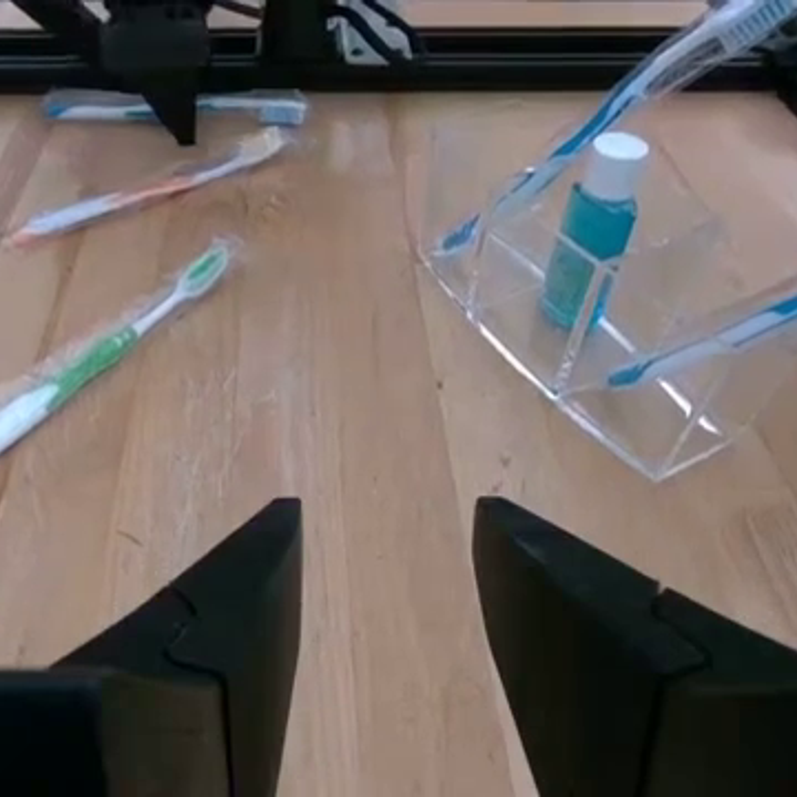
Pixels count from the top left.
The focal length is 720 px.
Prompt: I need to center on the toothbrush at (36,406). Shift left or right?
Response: left

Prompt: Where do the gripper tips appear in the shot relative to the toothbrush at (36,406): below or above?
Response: below

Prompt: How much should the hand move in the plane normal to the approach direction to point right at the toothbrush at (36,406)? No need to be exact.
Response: left 0.14 meters / down 0.06 meters

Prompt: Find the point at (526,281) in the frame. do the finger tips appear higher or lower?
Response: lower

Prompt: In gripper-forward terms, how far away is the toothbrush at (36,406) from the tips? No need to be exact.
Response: 0.20 meters

